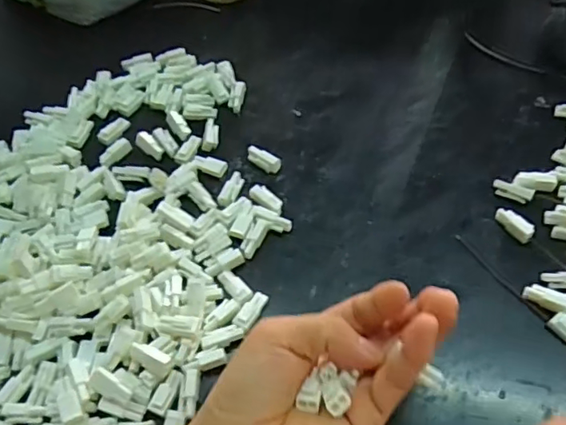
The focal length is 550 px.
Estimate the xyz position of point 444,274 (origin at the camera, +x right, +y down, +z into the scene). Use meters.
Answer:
(0.100, 0.038, 0.341)

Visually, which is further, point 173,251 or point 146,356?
point 173,251

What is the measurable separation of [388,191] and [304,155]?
6.7 centimetres

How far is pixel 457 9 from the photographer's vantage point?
0.485 m

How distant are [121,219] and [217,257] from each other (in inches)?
2.73

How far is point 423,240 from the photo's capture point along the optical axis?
355mm

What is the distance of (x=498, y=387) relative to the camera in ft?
0.986

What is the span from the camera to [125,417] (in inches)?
11.89

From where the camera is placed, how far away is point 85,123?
1.415 ft

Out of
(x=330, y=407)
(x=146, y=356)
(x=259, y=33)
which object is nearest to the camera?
(x=330, y=407)

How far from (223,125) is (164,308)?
157 mm

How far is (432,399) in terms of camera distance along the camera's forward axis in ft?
0.983

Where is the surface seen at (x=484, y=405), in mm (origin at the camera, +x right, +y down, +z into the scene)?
(107, 103, 296)

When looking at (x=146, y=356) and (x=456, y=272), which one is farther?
(x=456, y=272)

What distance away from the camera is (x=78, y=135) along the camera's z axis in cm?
42.3

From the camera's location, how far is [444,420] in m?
0.292

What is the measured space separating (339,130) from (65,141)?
0.207 metres

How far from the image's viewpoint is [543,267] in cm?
33.5

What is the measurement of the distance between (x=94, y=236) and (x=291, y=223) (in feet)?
0.424

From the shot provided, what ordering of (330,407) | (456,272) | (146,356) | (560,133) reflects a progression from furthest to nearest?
(560,133) → (456,272) → (146,356) → (330,407)

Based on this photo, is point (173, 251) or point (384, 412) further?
point (173, 251)

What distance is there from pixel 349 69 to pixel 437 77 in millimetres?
70

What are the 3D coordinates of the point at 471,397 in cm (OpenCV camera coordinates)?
(10.2, 10.0, 29.9)
